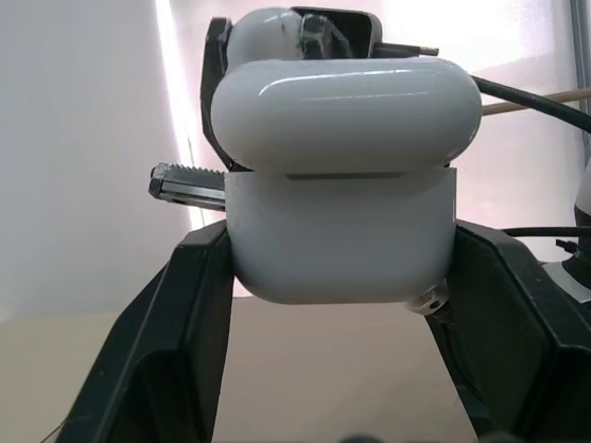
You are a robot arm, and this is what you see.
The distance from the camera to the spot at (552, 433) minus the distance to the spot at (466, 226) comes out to -2 cm.
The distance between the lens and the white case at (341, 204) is 8 cm.
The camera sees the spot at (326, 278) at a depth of 9 cm.
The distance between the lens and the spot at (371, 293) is 9 cm.
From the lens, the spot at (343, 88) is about 7 cm away.
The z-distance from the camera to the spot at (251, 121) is 7 cm.
